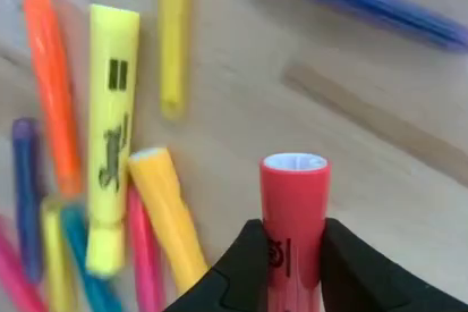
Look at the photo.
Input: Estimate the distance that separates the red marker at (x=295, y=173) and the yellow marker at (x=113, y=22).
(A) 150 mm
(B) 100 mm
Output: (B)
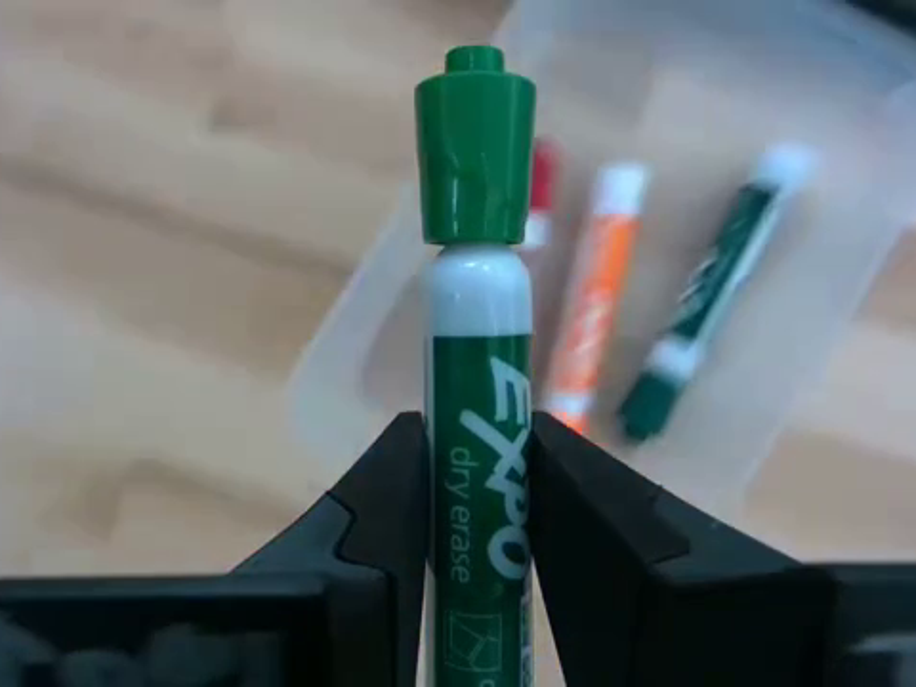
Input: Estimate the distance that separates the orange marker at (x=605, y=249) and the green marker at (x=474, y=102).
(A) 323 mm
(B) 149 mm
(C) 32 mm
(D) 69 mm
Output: (B)
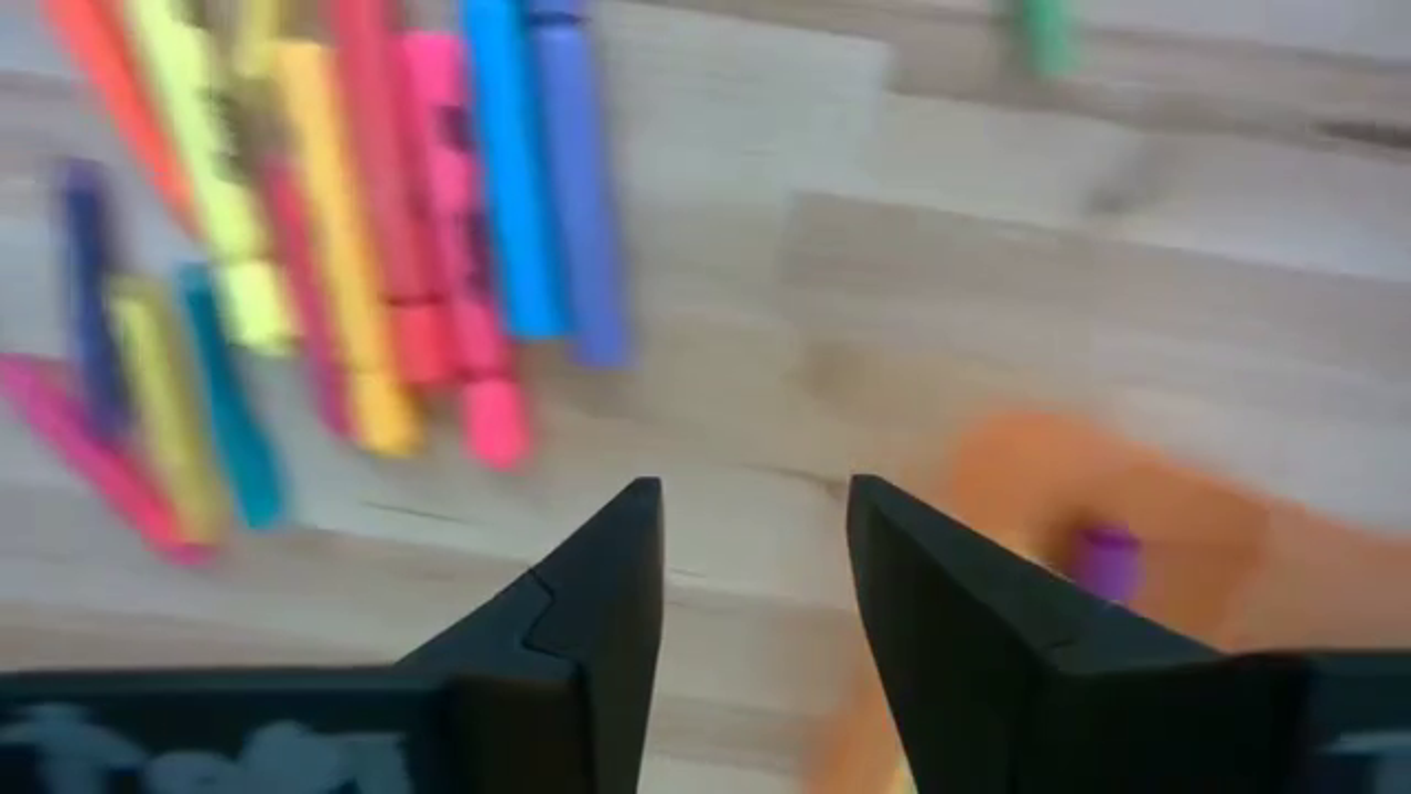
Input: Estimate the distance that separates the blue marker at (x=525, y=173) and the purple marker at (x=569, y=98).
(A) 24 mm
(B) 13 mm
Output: (A)
